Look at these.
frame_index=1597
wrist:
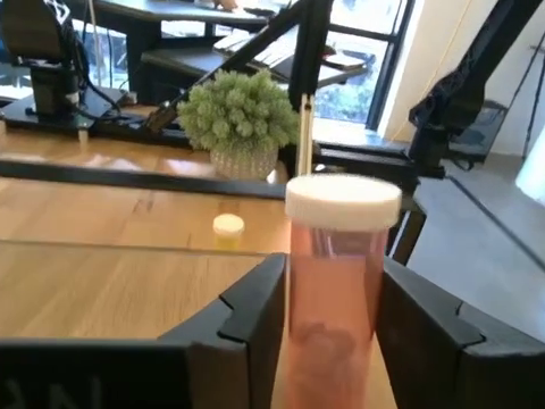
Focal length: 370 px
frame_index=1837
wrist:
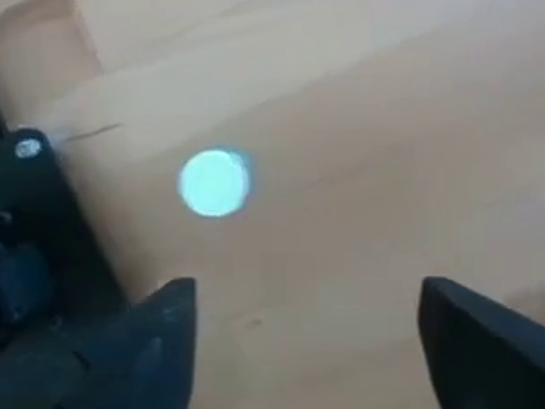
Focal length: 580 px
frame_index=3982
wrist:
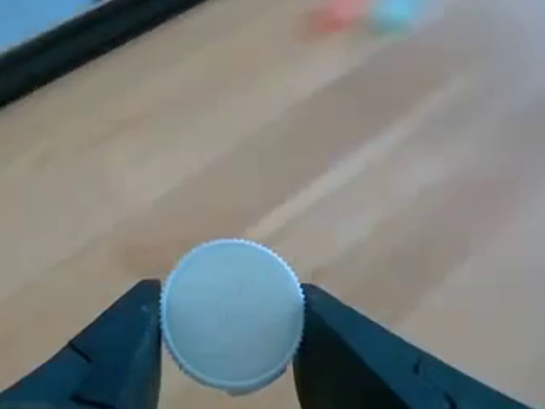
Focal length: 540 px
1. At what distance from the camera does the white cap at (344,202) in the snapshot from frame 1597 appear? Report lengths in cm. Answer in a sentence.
Along the camera's viewing axis, the white cap at (344,202) in the snapshot from frame 1597 is 8.7 cm out.
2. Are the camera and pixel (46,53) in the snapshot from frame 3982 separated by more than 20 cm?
Yes
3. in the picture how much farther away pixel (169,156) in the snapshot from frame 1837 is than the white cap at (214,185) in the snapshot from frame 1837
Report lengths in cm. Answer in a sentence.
Pixel (169,156) in the snapshot from frame 1837 is more remote from the camera than the white cap at (214,185) in the snapshot from frame 1837 by 5.9 cm.
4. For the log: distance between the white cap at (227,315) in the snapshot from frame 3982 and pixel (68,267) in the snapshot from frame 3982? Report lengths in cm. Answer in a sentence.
The Euclidean distance from the white cap at (227,315) in the snapshot from frame 3982 to pixel (68,267) in the snapshot from frame 3982 measures 20.6 cm.
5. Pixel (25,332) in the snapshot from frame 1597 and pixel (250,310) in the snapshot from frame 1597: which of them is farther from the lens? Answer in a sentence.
Between pixel (250,310) in the snapshot from frame 1597 and pixel (25,332) in the snapshot from frame 1597, the one that lies farther from the camera is pixel (25,332) in the snapshot from frame 1597.
